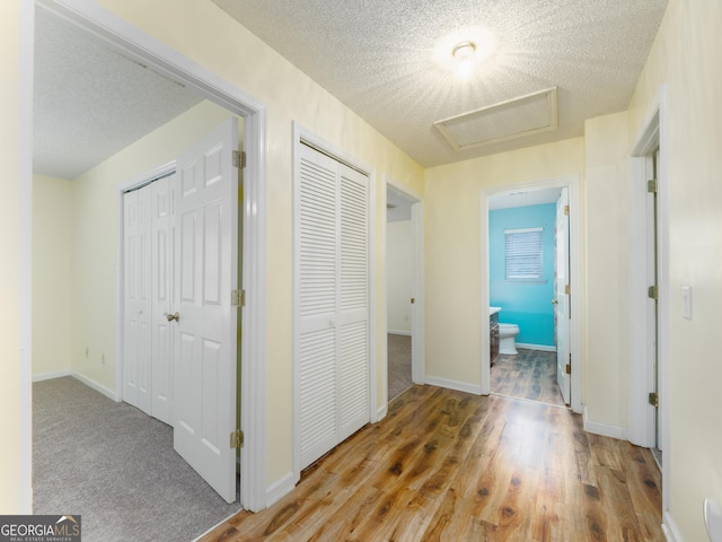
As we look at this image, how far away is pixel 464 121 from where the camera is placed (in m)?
2.54

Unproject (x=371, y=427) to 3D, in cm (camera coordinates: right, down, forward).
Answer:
(9, 128, 256)

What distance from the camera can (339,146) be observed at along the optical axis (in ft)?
7.48

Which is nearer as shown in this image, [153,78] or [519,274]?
[153,78]

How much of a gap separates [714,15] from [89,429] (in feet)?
13.9

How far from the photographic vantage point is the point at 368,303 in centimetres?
263

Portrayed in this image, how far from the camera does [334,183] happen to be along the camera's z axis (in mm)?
2264

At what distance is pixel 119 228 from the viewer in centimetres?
316

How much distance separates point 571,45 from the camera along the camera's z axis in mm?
1721

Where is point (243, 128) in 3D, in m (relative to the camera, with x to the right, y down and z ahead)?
(-0.67, -0.81, 1.77)

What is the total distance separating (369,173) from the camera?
2.64 m

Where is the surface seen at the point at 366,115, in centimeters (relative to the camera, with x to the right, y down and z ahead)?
(4, -123, 249)

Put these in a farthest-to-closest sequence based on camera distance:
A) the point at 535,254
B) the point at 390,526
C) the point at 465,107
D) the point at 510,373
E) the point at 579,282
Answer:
1. the point at 535,254
2. the point at 510,373
3. the point at 579,282
4. the point at 465,107
5. the point at 390,526

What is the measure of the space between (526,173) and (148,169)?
354cm

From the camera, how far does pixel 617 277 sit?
2412 mm

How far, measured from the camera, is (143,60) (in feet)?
4.18

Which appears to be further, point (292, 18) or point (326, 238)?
point (326, 238)

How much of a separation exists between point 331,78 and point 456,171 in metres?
1.90

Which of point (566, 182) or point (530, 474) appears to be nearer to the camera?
point (530, 474)

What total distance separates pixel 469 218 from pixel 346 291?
68.5 inches

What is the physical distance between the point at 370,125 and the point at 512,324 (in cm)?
404

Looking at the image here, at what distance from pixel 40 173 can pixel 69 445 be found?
3.37 meters

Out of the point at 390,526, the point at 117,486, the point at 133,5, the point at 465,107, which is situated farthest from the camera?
the point at 465,107
